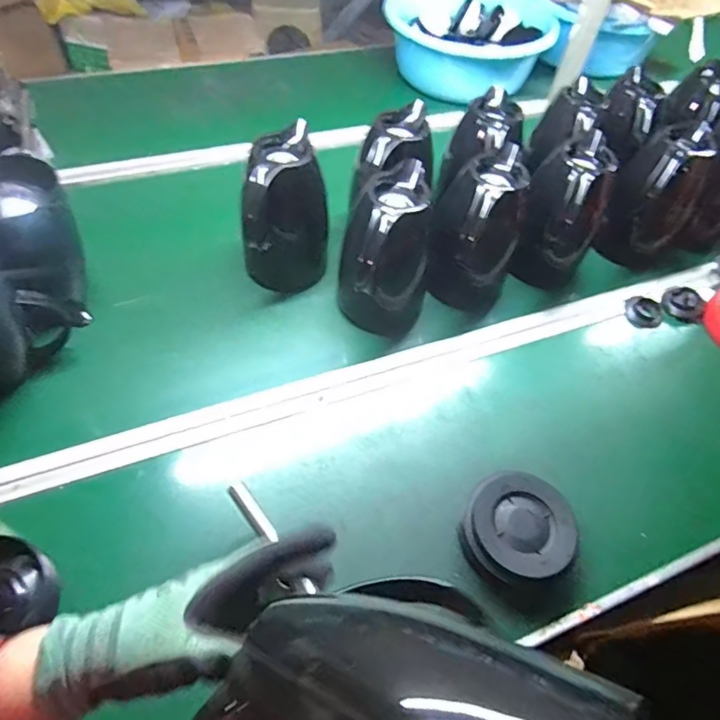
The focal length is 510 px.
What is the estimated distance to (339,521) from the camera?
22.05 inches

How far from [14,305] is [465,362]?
1.814 ft

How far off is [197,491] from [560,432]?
46.1 centimetres

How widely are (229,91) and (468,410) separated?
80.3 cm

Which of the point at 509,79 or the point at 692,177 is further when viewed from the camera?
the point at 509,79

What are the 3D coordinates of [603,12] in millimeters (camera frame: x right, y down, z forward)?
(465, -664, 976)

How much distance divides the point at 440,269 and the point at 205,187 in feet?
1.512

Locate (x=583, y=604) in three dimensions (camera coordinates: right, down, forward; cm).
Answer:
(23.2, 25.5, 53.6)

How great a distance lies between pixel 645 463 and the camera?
661mm

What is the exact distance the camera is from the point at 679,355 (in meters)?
0.752

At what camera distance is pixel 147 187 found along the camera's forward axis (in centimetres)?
86.7

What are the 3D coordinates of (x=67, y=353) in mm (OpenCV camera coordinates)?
(-376, -9, 660)

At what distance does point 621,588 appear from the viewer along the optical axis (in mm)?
547

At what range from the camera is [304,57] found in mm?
1058

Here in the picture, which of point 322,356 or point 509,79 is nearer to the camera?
point 322,356

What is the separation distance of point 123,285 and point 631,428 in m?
0.736

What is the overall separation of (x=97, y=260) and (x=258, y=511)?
1.541 feet

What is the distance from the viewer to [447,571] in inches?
20.91

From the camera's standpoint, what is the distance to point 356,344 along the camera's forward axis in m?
0.744

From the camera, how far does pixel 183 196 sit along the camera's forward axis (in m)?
0.878

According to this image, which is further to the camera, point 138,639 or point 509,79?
point 509,79

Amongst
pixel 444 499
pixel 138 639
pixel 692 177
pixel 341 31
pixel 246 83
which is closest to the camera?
pixel 138 639

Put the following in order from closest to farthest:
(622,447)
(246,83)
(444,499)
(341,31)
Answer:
(444,499) < (622,447) < (246,83) < (341,31)
